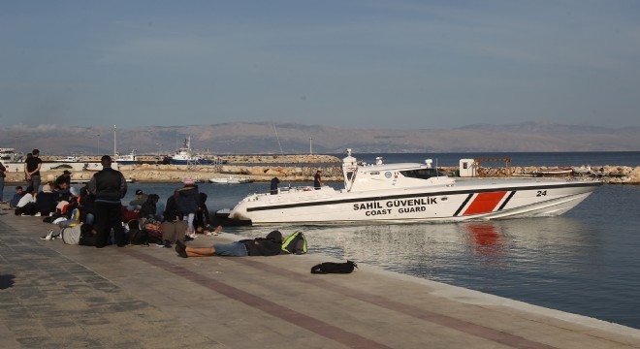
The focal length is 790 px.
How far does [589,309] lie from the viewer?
551 inches

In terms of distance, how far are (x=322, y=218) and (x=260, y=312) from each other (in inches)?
863

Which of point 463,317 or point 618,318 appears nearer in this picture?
point 463,317

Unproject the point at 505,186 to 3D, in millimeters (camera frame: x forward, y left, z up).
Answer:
(33344, -7856, -513)

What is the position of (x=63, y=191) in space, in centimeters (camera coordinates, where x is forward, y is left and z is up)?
(2455, 799, -53)

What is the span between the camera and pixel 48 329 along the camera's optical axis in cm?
854

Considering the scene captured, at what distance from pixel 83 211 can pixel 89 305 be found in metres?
9.11

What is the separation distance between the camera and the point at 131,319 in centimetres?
905

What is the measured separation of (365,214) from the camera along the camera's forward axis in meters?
31.8

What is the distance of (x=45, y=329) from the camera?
8539 mm

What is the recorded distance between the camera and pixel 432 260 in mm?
21359

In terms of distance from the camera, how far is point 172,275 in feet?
41.0

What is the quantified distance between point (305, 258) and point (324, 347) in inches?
265

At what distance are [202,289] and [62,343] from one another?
3403 millimetres

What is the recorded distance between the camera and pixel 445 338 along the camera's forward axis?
27.0 ft

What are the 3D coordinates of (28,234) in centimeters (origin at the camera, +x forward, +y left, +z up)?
(1909, 706, -144)

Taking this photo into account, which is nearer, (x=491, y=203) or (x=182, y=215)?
(x=182, y=215)

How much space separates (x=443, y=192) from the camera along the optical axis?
32312 millimetres

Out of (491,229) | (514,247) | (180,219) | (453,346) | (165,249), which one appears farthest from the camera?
(491,229)

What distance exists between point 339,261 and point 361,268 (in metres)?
0.93

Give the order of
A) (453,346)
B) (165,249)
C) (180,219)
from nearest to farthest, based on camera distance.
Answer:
(453,346) → (165,249) → (180,219)

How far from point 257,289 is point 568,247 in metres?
16.6

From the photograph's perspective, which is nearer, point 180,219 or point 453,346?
point 453,346
